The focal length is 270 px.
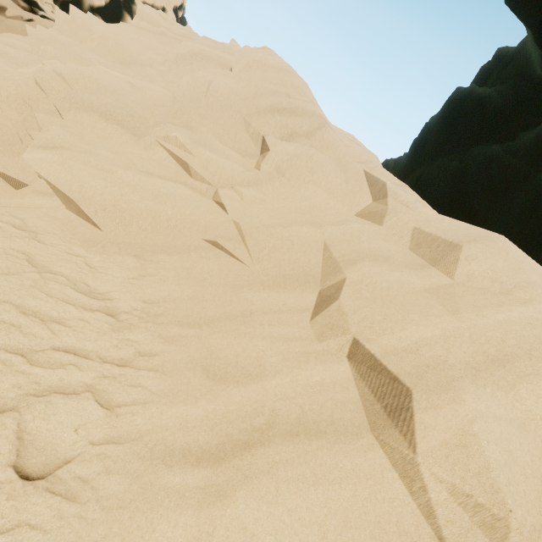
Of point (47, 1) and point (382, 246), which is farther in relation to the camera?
point (47, 1)

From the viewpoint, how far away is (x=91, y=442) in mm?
1918

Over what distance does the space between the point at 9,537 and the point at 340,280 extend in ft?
10.2

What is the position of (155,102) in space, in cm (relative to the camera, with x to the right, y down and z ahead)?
(-215, -315, 505)

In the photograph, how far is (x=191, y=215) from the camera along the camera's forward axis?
390 centimetres

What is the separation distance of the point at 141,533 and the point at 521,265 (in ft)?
13.0

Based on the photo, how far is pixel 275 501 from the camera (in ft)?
5.42

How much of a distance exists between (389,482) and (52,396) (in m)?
2.42

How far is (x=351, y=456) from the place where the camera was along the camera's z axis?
6.10ft

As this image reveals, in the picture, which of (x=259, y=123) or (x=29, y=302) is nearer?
(x=29, y=302)

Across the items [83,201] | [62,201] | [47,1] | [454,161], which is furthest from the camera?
[47,1]

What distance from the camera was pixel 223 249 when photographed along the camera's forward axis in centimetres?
366

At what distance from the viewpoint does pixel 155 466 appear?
6.11 feet

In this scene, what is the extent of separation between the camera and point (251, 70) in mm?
5430

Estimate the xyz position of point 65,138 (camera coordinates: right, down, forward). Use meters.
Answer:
(-2.87, -1.85, 3.79)

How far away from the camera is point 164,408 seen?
7.26 ft

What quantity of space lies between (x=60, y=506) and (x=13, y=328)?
138 centimetres

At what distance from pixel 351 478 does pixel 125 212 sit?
12.3 ft

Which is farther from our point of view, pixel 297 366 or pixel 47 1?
pixel 47 1

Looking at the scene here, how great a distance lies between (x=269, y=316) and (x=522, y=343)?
217 cm

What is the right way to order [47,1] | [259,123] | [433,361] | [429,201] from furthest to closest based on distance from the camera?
1. [47,1]
2. [429,201]
3. [259,123]
4. [433,361]

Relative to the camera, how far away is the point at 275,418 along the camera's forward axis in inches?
81.5

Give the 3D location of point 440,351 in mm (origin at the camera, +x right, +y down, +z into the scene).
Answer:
(1314, 626, 2098)
